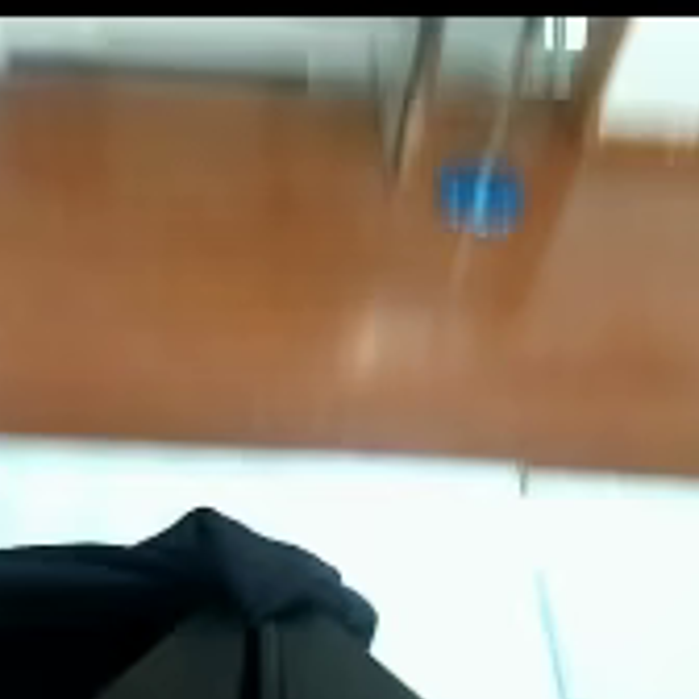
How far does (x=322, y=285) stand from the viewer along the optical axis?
1.094 meters

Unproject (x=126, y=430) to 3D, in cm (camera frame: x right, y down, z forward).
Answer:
(-21.3, 7.7, 89.8)

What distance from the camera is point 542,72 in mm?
1391

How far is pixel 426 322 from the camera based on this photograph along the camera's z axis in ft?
3.513

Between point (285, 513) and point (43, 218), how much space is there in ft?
1.649

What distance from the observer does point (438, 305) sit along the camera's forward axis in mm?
1094

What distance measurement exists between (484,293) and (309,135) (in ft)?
1.191

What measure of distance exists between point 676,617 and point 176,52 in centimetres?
102.3

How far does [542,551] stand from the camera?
0.867 meters

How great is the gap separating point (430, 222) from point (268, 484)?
0.471 meters

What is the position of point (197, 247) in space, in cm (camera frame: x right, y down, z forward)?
(-17.7, -11.9, 111.3)

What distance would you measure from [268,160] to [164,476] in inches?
21.34

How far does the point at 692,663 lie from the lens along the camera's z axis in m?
0.807

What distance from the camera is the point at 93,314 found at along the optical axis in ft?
3.312

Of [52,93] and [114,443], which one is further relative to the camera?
[52,93]

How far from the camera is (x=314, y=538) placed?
83.7 cm

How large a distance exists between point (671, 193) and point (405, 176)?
1.151 feet

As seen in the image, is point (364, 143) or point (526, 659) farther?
point (364, 143)

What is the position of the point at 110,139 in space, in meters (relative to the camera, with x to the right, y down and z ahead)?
(-0.312, -0.275, 1.245)

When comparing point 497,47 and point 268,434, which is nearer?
point 268,434

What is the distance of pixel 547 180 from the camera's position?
51.31 inches
